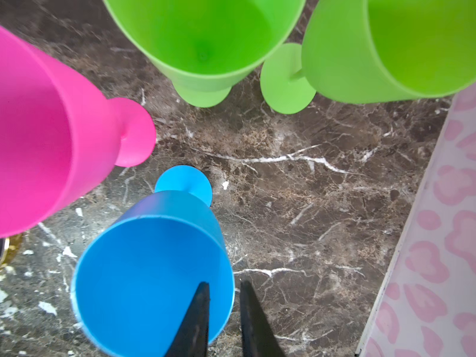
In relation to the green cup at <435, 56>, is the blue cup at <147, 274> right or left in the image? -> left
vertically in the picture, does the blue cup at <147, 274> go down or up to reach the green cup at <435, 56>? -> up
